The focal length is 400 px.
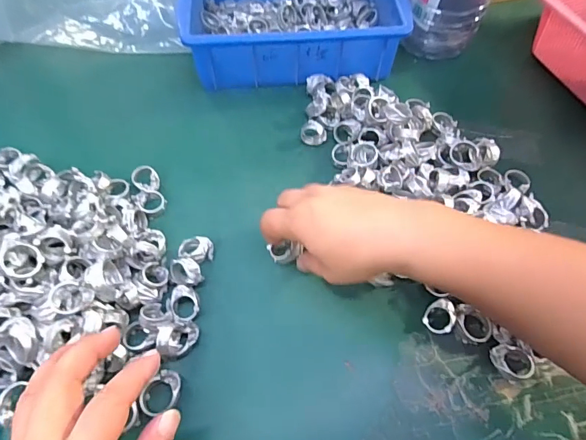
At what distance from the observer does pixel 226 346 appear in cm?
32.6

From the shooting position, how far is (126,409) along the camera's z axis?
0.697ft

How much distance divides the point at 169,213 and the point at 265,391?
185 mm

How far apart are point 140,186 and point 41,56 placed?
0.862 ft

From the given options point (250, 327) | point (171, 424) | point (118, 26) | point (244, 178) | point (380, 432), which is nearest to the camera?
point (171, 424)

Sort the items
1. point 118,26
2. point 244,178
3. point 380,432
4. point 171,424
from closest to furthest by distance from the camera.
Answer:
1. point 171,424
2. point 380,432
3. point 244,178
4. point 118,26

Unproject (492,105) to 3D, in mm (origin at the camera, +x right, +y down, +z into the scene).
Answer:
(250, -143, 499)

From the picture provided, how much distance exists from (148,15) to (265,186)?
9.86 inches

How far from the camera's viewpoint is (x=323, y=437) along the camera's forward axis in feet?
0.966

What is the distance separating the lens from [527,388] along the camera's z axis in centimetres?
30.8

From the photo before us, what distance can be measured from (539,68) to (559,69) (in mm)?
30

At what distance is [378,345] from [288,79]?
0.999 feet

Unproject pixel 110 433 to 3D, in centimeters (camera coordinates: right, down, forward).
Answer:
(-9.3, 10.9, 20.3)

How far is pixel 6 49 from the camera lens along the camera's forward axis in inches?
19.39

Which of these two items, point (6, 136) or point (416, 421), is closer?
point (416, 421)

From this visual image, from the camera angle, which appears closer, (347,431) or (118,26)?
(347,431)

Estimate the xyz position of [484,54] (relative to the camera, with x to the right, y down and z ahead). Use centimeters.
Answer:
(24.2, -20.9, 50.4)

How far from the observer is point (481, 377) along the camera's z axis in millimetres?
311

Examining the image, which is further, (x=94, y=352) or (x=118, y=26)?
(x=118, y=26)

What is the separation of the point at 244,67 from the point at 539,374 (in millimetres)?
398

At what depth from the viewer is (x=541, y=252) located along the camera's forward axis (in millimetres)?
230

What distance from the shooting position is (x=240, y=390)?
1.021 ft

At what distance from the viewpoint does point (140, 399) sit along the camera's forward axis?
292 mm
